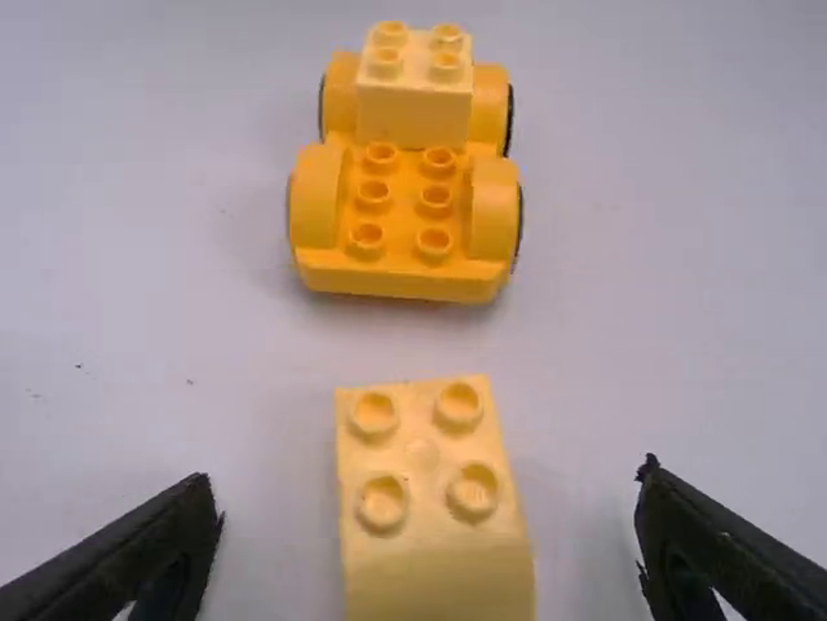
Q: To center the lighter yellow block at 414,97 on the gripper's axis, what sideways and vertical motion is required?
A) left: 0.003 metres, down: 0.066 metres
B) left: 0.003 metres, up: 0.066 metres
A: B
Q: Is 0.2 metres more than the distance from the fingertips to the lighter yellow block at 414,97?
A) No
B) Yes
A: B
